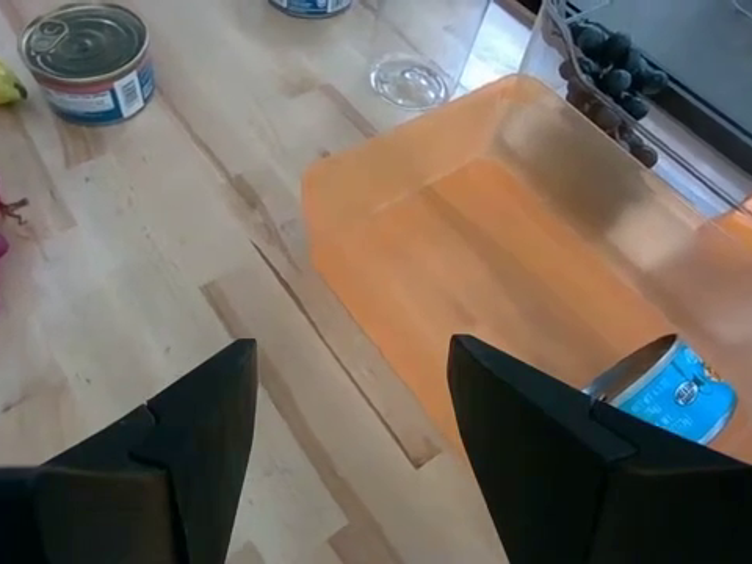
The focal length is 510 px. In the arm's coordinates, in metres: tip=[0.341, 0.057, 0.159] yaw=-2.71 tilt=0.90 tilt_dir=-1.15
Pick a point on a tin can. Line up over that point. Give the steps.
Tin can: at (83, 46)
Spot straight below the gripper: (330, 488)
Gap right in the image: about -0.170 m
Gap up in the image: about 0.274 m
Image right, in the arm's axes = (cos(yaw), sin(yaw)) = (cos(-2.71), sin(-2.71)) = (-0.908, -0.418)
Image up, in the arm's axes = (-sin(yaw), cos(yaw)) = (0.418, -0.908)
Move = gap right * image right + gap up * image up = -0.170 * (-0.908, -0.418) + 0.274 * (0.418, -0.908) = (0.269, -0.178) m
Target = tip + move = (0.341, 0.057) + (0.269, -0.178) = (0.610, -0.121) m
Distance to move = sqrt(0.269^2 + (-0.178)^2) = 0.323 m
Lined up to begin with (within 0.02 m)? 0.323 >= 0.02, so no
